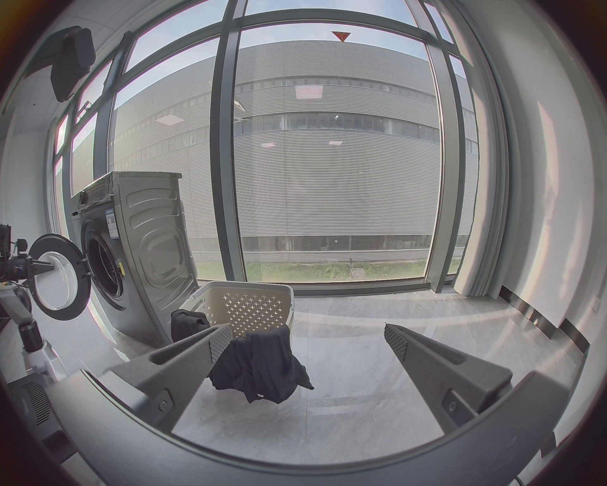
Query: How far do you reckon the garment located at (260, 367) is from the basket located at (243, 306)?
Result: 32.9 centimeters
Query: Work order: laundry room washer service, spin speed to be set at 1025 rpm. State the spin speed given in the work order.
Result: The spin speed given is 1025 rpm.
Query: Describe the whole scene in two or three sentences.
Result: A wide fisheye view shows a bright room with a pale, shiny floor and tall windows facing a large grey building. A grey front-loading machine stands on the left with its round door open, next to a light-coloured basket with dark cloth hanging over its edge. Two dark gripper jaws extend into the view from the bottom.
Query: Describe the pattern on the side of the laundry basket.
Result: Rows of small holes
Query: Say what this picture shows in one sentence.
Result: A gripper's two jaws reach toward a laundry basket with dark cloth draped over it, beside an open front-loading washing machine near large windows.
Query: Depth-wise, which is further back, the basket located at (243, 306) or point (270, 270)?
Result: point (270, 270)
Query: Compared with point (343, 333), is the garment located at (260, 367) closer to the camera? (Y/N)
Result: Y
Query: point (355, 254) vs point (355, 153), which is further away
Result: point (355, 254)
